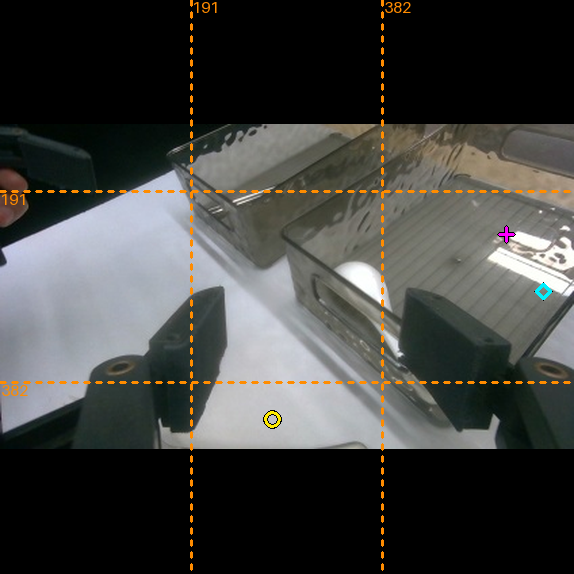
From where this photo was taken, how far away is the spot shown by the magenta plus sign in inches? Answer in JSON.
{"estimate_in": 10.7}

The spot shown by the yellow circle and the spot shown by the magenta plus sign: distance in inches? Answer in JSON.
{"estimate_in": 10.5}

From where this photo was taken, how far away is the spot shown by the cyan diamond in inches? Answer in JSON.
{"estimate_in": 9.0}

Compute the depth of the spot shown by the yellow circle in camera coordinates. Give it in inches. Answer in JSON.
{"estimate_in": 7.9}

